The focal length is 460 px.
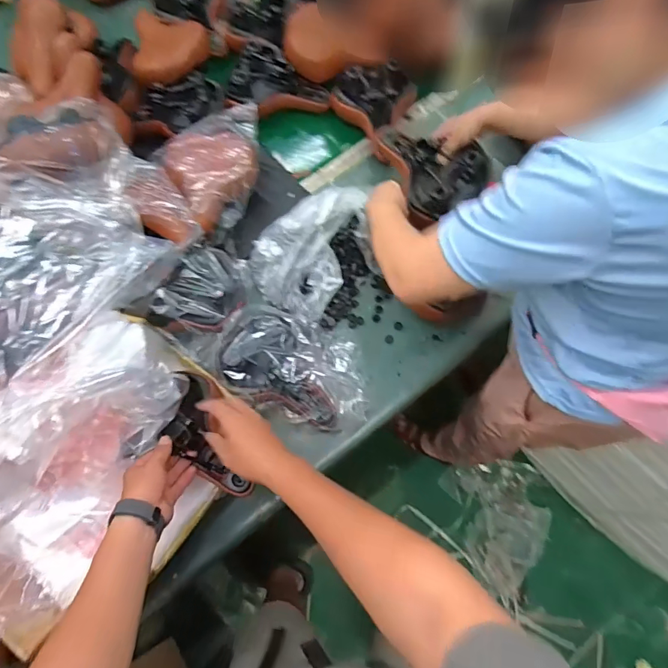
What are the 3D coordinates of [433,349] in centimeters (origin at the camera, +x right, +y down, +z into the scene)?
(19.1, 3.1, 90.9)

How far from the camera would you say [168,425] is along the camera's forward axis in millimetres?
698

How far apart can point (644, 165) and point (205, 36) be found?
98.0cm

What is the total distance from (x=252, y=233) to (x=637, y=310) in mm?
716

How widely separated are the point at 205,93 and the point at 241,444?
2.733 ft

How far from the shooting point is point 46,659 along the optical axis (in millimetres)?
417

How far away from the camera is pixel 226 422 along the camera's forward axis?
24.67 inches

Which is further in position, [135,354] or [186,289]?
[186,289]

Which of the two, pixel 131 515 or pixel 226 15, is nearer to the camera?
pixel 131 515

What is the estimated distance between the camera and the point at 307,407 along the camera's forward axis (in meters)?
0.824

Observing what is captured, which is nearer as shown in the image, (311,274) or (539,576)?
(311,274)

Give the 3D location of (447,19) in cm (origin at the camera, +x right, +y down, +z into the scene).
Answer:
(25.3, -70.5, 108.3)

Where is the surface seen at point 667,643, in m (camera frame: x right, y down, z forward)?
(0.937, 0.875, 1.316)

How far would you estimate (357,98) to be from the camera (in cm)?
109.5

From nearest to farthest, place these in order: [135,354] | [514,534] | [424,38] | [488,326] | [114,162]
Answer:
[135,354]
[114,162]
[488,326]
[424,38]
[514,534]

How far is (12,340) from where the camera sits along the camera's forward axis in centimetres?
61.0

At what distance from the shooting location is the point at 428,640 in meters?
0.374

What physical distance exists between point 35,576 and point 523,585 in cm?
126.6

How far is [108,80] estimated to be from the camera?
1.037 metres

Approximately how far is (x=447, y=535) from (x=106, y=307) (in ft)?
3.948

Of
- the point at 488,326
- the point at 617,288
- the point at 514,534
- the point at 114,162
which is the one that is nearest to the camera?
the point at 617,288

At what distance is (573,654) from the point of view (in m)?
1.249

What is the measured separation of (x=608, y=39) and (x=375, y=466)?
1.197 meters
